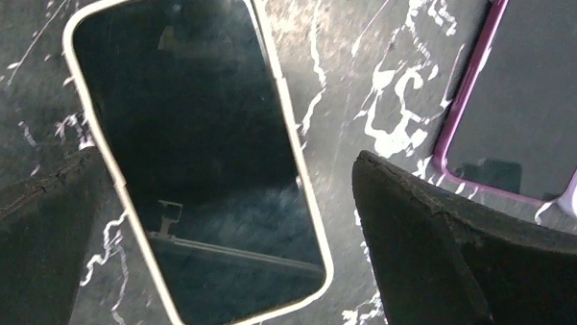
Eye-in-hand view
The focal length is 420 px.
The side offset from the fingertips to the phone near (168, 46) works out to 0.9 in to the left.
The distance between the lens and the phone near (168, 46) is 6.1 in.
